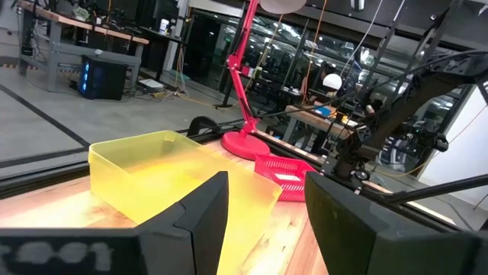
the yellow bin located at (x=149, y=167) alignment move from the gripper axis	Left 185 millimetres and down 144 millimetres
